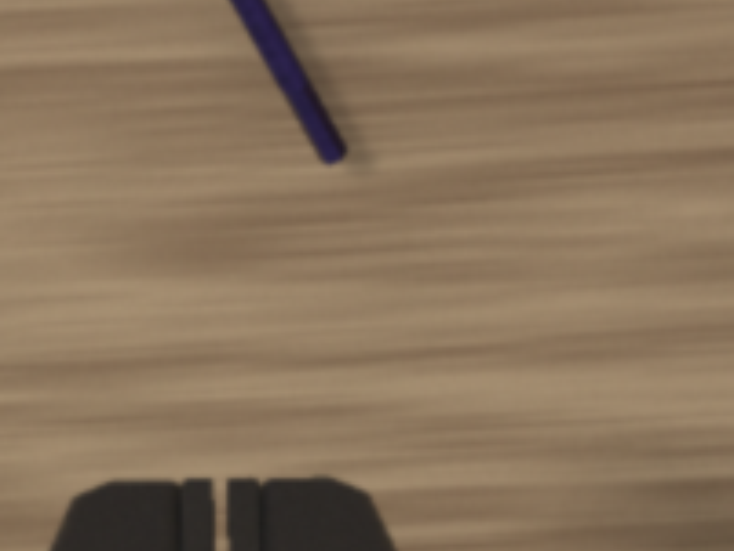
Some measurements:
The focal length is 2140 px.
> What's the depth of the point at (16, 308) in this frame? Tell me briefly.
Close to 23.8 cm.
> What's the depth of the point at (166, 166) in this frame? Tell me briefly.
Close to 22.8 cm.
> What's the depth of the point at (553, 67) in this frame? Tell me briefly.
Close to 22.4 cm.
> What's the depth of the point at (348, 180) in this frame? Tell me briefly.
Close to 23.1 cm.
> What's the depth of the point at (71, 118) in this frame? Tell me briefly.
Close to 22.4 cm.
